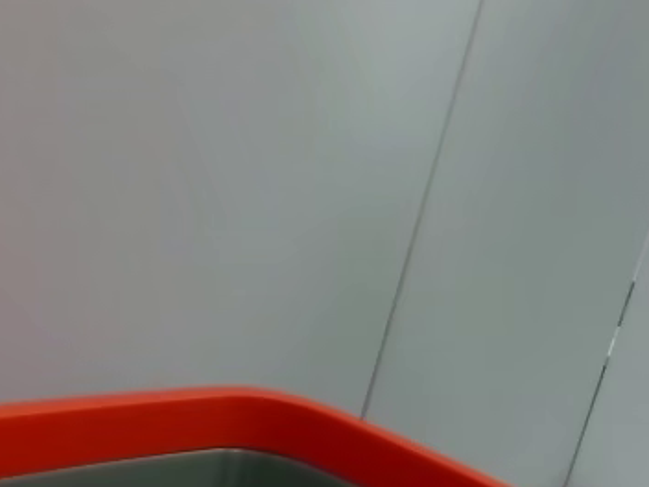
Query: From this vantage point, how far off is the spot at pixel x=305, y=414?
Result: Close to 17.8 in.
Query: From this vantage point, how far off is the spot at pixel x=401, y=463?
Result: Close to 17.2 in.
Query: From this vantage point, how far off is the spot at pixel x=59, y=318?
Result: Close to 18.1 in.
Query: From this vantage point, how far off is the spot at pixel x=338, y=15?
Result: Close to 21.0 in.
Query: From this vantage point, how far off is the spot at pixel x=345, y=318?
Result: Close to 24.7 in.
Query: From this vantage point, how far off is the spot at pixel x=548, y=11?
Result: Close to 27.2 in.
